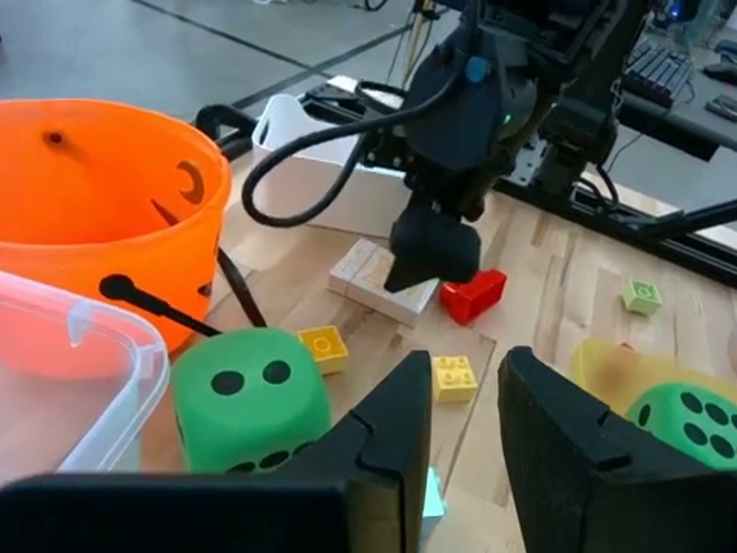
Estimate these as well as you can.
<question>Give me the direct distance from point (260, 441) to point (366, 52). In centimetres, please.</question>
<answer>about 384.2 centimeters</answer>
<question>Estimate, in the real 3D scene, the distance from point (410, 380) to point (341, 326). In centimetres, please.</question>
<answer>about 35.6 centimeters</answer>
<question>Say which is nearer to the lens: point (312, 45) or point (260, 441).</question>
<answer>point (260, 441)</answer>
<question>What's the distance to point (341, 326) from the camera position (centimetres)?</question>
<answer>about 44.1 centimeters</answer>
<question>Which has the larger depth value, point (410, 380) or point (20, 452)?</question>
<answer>point (20, 452)</answer>
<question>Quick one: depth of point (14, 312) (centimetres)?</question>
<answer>about 22.9 centimeters</answer>
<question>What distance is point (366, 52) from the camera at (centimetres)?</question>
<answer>about 369.5 centimeters</answer>
